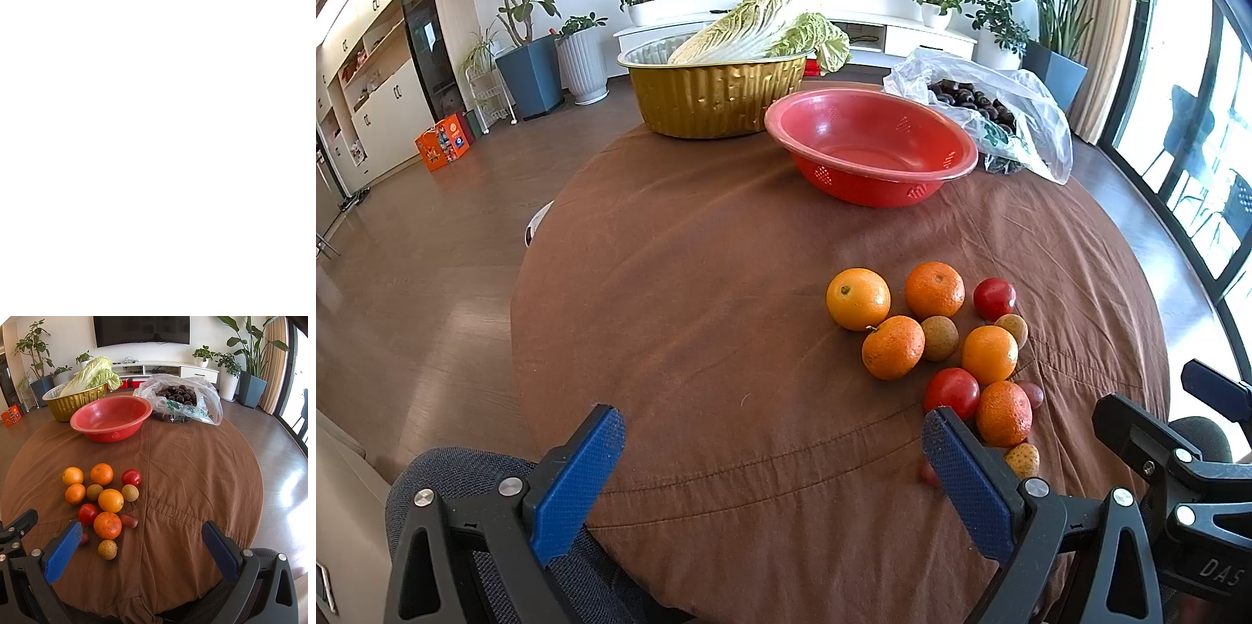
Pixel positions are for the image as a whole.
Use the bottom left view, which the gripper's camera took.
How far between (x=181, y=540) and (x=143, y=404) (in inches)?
12.22

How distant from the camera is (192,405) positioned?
0.392 metres

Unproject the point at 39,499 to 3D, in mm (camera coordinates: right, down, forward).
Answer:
(-216, 52, 210)

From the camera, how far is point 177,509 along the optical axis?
212mm

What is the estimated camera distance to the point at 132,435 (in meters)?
0.333

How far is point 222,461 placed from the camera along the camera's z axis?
0.285 metres

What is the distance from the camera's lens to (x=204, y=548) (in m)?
0.169

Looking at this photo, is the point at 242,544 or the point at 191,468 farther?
the point at 191,468

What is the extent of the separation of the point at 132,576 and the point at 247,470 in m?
0.293

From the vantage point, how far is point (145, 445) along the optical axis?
12.18 inches

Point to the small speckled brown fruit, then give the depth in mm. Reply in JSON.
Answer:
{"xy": [107, 549], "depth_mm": 149}

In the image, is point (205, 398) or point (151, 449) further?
point (205, 398)

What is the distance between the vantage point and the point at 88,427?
34.0 centimetres

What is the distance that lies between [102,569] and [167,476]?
182mm

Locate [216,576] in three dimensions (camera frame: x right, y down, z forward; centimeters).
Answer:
(8.7, 13.7, 14.1)

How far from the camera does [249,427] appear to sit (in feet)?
4.538

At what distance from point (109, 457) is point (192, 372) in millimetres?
1974

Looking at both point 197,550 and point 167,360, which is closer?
point 197,550
